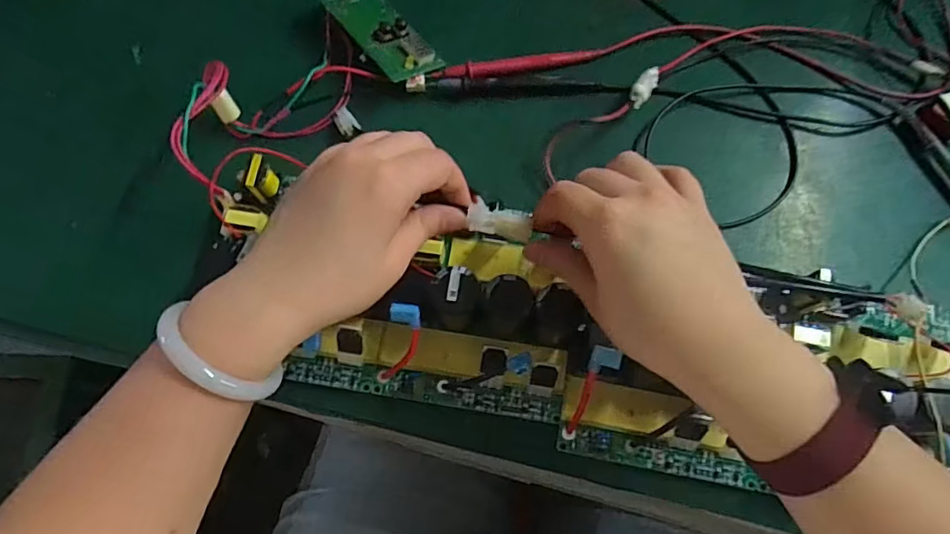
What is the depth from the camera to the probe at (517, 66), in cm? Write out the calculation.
Edges: (431, 75), (602, 55)
Actual size across the line of sight ≈ 13.1 cm
Size in the image = sqrt((602 - 431)^2 + (75 - 55)^2) = 172 px
Focal length ≈ 550 px
Depth = focal length * actual size / size in the image = 550 * 13.1 / 172 = 41.9 cm
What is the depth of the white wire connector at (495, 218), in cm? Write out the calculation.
Edges: (466, 213), (533, 231)
Actual size across the line of sight ≈ 3.9 cm
Size in the image = sqrt((533 - 466)^2 + (231 - 213)^2) = 69 px
Depth = focal length * actual size / size in the image = 550 * 3.9 / 69 = 31.1 cm
